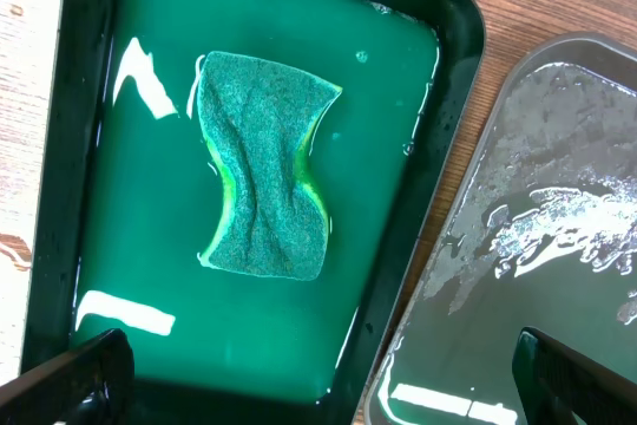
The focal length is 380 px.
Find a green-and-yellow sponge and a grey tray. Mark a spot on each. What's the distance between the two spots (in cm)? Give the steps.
Green-and-yellow sponge: at (264, 100), depth ≈ 18.4 cm
Grey tray: at (565, 253), depth ≈ 25.9 cm
Offset in the image plane ≈ 20.9 cm
Depth offset = 25.9 - 18.4 = 7.5 cm
Total distance = √(offset in the image plane² + depth offset²) = √(20.9² + 7.5²) = 22.2 cm
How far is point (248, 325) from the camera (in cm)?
24.7
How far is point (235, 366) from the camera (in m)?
0.253
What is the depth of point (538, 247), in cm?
25.6
